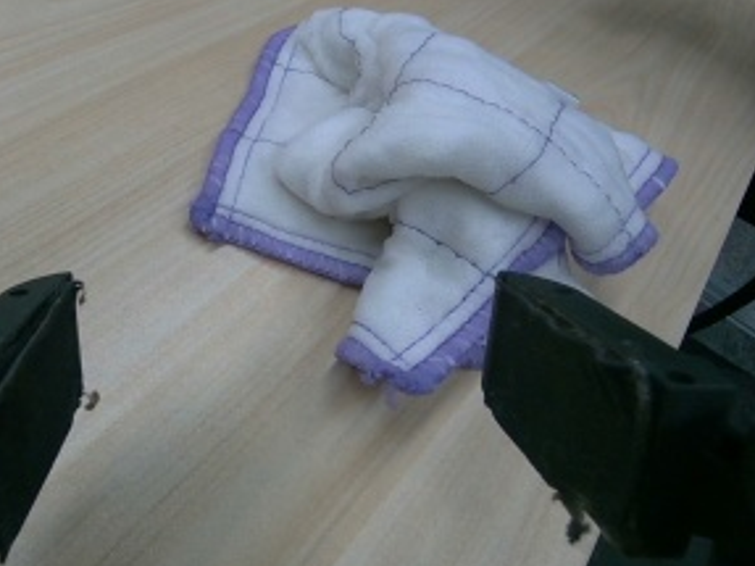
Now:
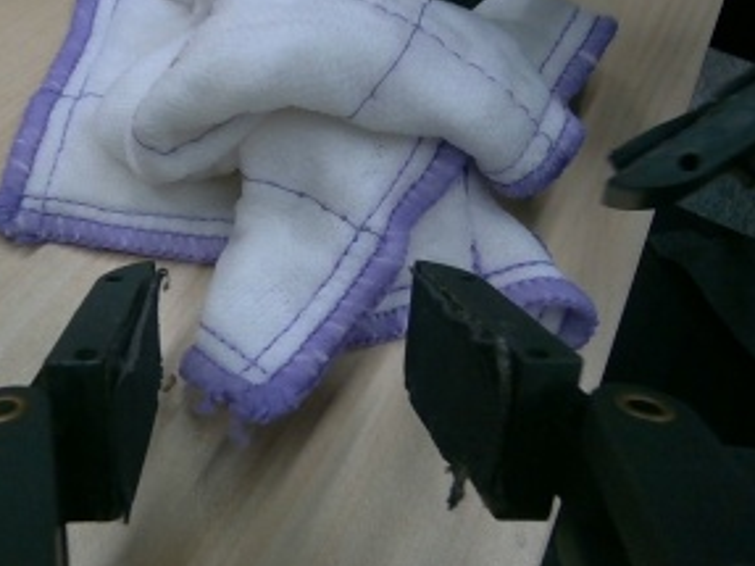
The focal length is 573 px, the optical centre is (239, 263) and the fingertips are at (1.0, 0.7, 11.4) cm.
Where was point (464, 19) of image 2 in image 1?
[579, 139]
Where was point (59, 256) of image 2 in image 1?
[235, 256]
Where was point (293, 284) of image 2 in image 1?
[430, 306]
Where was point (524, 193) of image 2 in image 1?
[604, 272]
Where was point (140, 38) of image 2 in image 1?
[307, 105]
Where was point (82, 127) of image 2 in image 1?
[258, 163]
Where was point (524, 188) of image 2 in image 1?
[605, 269]
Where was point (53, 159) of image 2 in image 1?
[238, 182]
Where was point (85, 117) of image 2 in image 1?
[260, 156]
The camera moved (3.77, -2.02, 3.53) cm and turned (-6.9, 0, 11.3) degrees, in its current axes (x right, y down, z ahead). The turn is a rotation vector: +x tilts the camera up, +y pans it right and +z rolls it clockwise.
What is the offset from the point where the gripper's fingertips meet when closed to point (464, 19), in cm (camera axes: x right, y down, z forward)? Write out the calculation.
In image 1: (579, 139)
Lens distortion: small
Corrected for the turn = (579, 139) rotated by (6.9, 0, -11.3) degrees = (554, -3)
Parallax in x = 554 - 464 = 90 px
Pixels from centre = 554 - 239 = 315 px
Depth = (focal length * move right - pixels from centre * move ahead) / parallax = (573 * 3.77 - 315 * 3.53) / 90 = (2160.21 - 1111.95) / 90 = 1048.26 / 90 = 11.6 cm
Right of the camera = (x - centre x) * depth / focal length = (464 - 239) * 11.6 / 573 = 4.6 cm
Down from the camera = (y - centre y) * depth / focal length = (19 - 263) * 11.6 / 573 = -4.9 cm
From the fingertips = (right, down, depth) - fingertips = (4.6, -4.9, 11.6) - (1.0, 0.7, 11.4) = (3.6, -5.6, 0.2) cm
Is that point where the fingertips would close? no
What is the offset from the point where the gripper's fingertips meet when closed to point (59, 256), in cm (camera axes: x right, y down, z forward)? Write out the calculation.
In image 1: (235, 256)
Lens distortion: small
Corrected for the turn = (235, 256) rotated by (6.9, 0, -11.3) degrees = (227, 188)
Parallax in x = 227 - 59 = 168 px
Pixels from centre = 227 - 239 = -12 px
Depth = (focal length * move right - pixels from centre * move ahead) / parallax = (573 * 3.77 - (-12) * 3.53) / 168 = (2160.21 - (-42.36)) / 168 = 2202.57 / 168 = 13.1 cm
Right of the camera = (x - centre x) * depth / focal length = (59 - 239) * 13.1 / 573 = -4.1 cm
Down from the camera = (y - centre y) * depth / focal length = (256 - 263) * 13.1 / 573 = -0.2 cm
From the fingertips = (right, down, depth) - fingertips = (-4.1, -0.2, 13.1) - (1.0, 0.7, 11.4) = (-5.1, -0.9, 1.7) cm
Is that point where the fingertips would close? no
